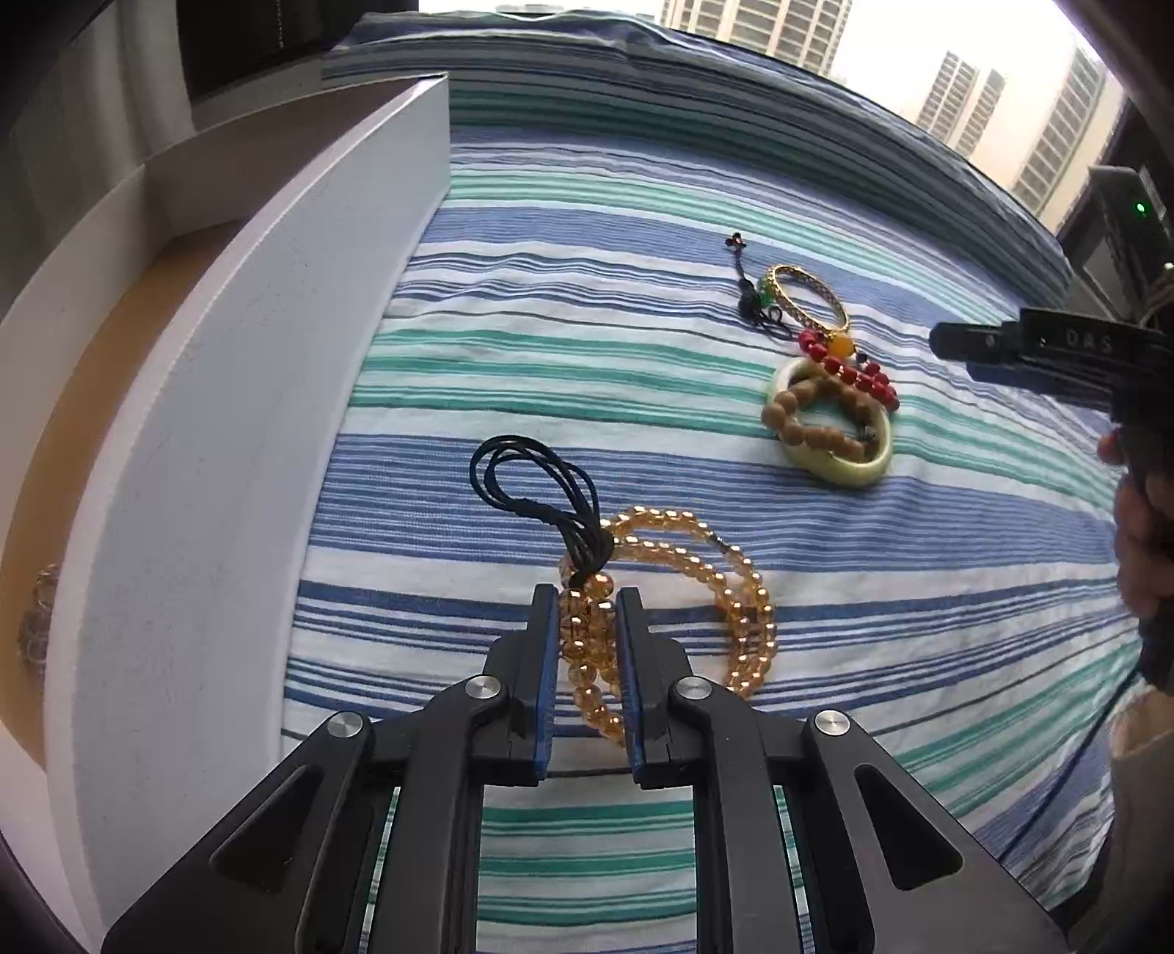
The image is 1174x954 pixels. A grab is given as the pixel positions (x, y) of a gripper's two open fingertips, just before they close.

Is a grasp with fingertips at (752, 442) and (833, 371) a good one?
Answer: Yes

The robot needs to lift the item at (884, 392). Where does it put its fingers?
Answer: [[817, 484], [829, 424]]

